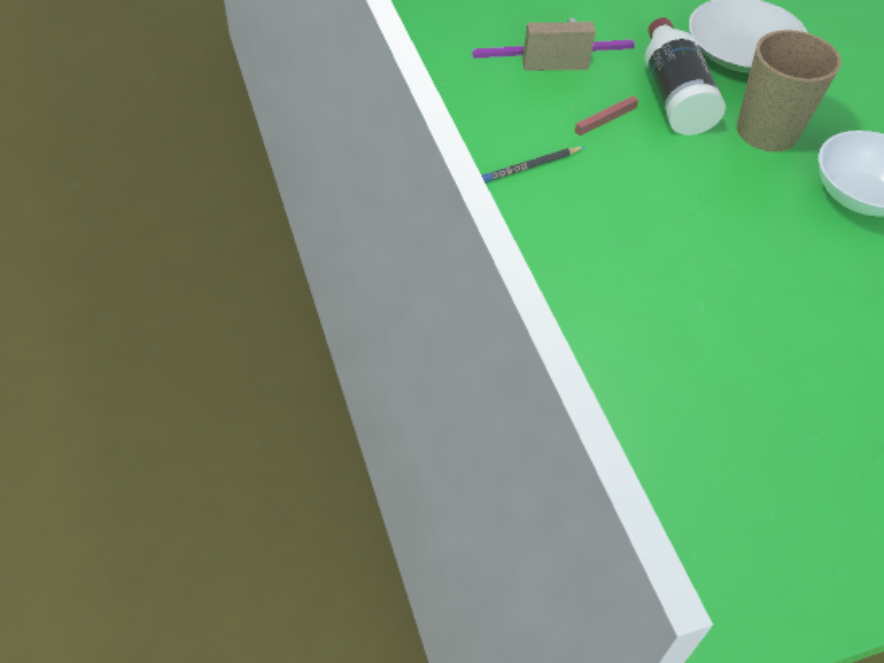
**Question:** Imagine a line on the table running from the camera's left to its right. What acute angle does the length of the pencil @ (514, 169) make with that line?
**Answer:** About 25°

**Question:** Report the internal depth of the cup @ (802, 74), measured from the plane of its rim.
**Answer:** About 10.9 cm

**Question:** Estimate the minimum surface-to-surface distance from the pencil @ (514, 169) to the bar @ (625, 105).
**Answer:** About 2.3 cm

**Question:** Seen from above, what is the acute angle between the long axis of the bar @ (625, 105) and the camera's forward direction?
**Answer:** About 51°

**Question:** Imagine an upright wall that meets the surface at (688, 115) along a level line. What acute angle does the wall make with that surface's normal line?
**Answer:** About 90°

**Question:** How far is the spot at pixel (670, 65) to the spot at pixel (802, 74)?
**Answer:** About 14.7 cm

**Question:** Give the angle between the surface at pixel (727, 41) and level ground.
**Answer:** About 1°

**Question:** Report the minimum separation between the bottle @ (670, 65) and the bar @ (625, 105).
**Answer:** About 2.3 cm

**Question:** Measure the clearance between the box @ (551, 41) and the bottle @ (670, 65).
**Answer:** About 6.4 cm

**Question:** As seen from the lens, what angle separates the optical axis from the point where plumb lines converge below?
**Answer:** About 36°

